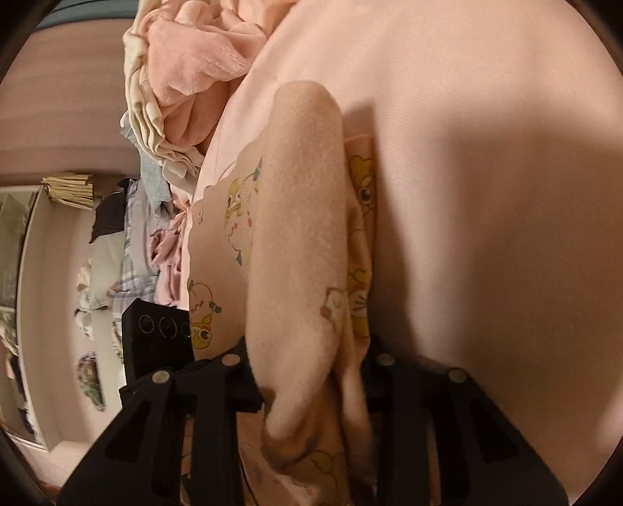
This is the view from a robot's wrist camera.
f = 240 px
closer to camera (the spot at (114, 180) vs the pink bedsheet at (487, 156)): The pink bedsheet at (487, 156)
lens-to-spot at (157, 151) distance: 22.0 cm
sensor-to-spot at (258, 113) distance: 16.4 cm
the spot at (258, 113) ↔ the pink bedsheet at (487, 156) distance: 17.0 cm
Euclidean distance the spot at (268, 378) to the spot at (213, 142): 25.0 cm
